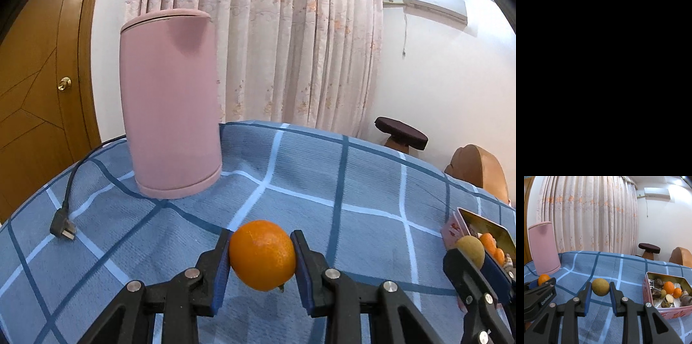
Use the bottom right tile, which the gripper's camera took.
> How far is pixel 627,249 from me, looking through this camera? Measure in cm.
210.9 cm.
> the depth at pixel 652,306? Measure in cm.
6.1 cm.
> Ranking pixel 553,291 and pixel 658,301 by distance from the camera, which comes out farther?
Pixel 658,301.
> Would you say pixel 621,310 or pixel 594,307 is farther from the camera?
Pixel 594,307.
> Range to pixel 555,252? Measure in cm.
29.4 cm.
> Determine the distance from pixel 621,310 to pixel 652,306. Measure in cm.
3.3 cm.
